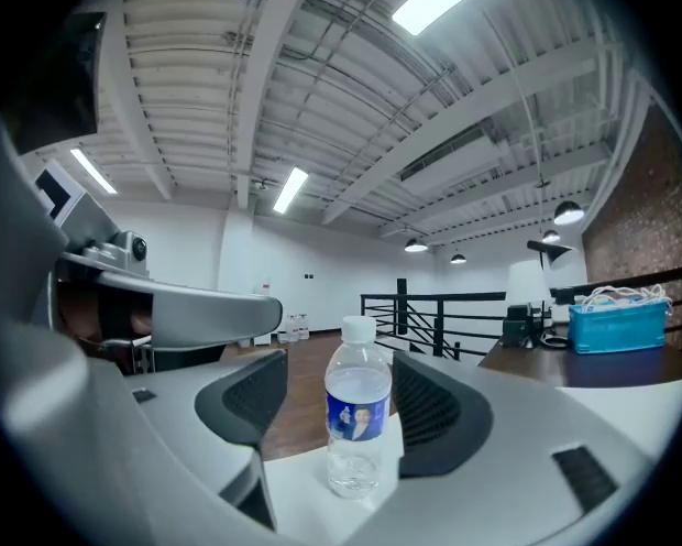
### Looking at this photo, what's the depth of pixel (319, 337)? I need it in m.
3.290 m

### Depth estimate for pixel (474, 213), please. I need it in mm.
3092 mm

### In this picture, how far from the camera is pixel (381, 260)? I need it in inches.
169.4 in

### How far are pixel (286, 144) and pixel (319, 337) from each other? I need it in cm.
336.3 cm

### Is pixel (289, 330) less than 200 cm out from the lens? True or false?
false

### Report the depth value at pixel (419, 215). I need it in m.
3.360 m

